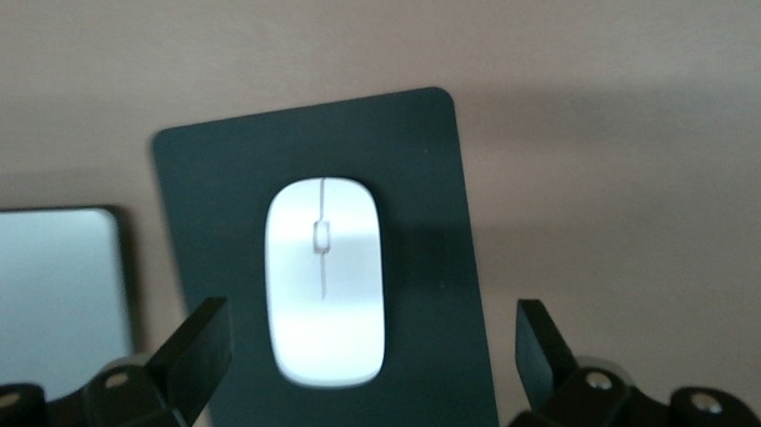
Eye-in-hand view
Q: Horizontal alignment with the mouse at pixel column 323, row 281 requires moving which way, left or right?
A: Left.
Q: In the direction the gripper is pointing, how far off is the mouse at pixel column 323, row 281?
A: ~7.8 cm.
